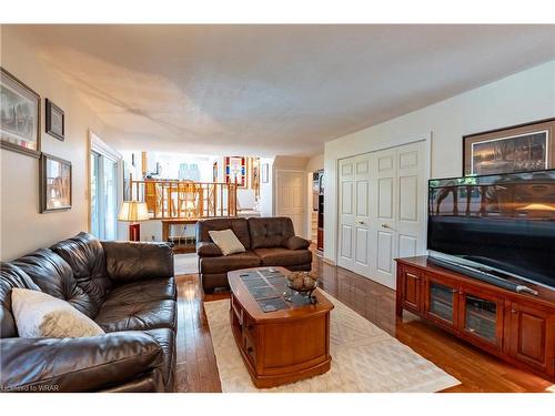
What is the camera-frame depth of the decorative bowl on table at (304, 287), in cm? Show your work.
Edge pixels: (311, 271), (311, 303)
Actual size parallel to the image plane ≈ 23.8 cm
Size in pixels = 303 - 271 = 32 px
Focal length ≈ 270 px
Distance from the camera = focal length × actual size / size in pixels = 270 × 23.8 / 32 = 200.8 cm
